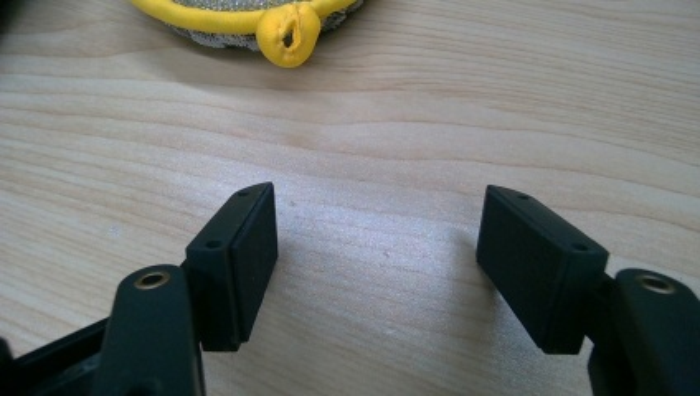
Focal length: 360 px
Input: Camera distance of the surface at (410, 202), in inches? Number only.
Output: 4.6
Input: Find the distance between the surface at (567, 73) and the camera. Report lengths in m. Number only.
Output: 0.146
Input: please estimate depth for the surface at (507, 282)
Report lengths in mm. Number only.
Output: 83
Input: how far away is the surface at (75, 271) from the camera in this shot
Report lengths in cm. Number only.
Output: 10.4
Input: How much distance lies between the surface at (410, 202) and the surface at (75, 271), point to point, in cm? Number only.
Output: 10.3
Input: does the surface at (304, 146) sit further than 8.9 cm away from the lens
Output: yep
